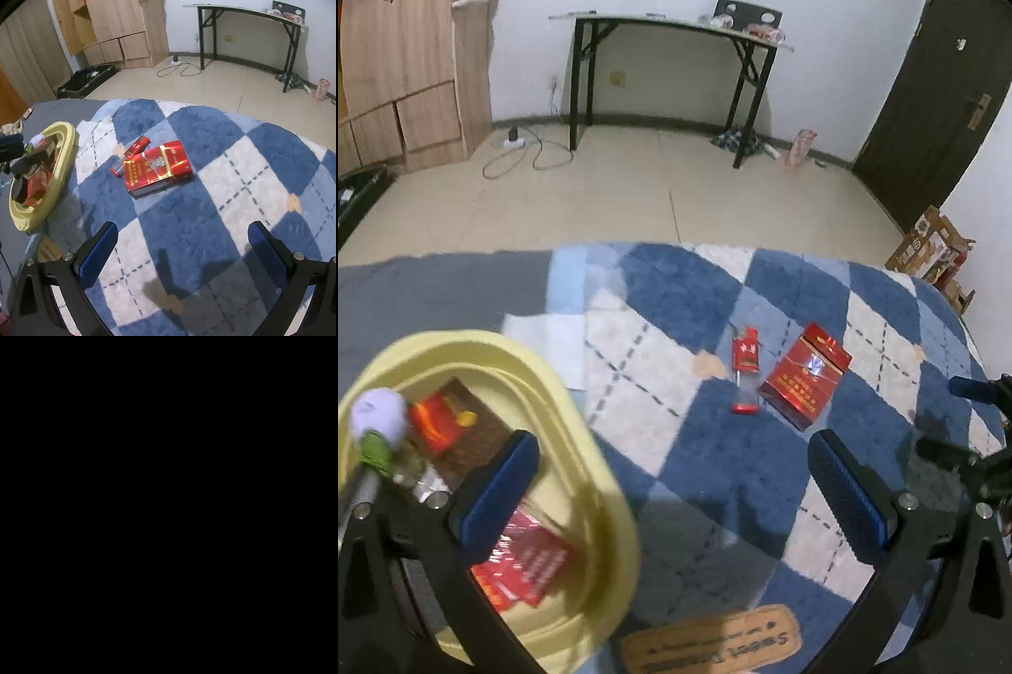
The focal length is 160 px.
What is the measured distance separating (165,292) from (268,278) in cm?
12.2

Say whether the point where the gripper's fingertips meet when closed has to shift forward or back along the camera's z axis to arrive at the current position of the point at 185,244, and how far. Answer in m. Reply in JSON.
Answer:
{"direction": "forward", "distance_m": 0.041}

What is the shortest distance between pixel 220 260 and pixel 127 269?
114mm

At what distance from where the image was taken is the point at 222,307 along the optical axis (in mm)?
118

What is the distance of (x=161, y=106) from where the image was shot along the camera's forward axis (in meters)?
0.293

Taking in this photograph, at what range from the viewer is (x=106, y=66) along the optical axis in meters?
1.553

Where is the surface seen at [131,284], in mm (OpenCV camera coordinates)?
(-49, 142, 155)

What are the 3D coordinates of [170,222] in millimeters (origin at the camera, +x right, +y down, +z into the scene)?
(3, 65, 184)

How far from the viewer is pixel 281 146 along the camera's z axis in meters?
0.196

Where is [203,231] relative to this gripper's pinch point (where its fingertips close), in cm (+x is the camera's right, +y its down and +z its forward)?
(2.7, 3.1, 4.3)

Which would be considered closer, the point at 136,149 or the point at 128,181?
the point at 128,181

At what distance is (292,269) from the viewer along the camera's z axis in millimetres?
47

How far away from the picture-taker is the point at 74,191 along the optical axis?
0.802 ft

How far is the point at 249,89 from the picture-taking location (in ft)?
3.494

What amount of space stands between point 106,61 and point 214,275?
227.0 cm

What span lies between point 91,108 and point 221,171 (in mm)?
361

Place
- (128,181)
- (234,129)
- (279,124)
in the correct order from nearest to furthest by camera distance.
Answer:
1. (128,181)
2. (234,129)
3. (279,124)

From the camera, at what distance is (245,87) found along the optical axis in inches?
42.86

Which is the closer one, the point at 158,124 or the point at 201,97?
the point at 158,124

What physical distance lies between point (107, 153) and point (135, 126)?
0.228 ft

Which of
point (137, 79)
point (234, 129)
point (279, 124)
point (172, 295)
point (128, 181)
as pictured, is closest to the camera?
point (172, 295)

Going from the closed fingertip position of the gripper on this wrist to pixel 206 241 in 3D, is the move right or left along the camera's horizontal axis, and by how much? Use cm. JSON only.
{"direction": "right", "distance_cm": 2.9}

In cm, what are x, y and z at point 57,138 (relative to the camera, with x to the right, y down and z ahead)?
(-27.1, -7.4, 31.5)

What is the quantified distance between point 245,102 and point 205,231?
110.7 centimetres

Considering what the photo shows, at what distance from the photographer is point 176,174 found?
0.611 feet

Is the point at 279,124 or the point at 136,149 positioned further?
the point at 279,124

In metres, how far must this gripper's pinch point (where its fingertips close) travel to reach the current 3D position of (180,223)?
0.059
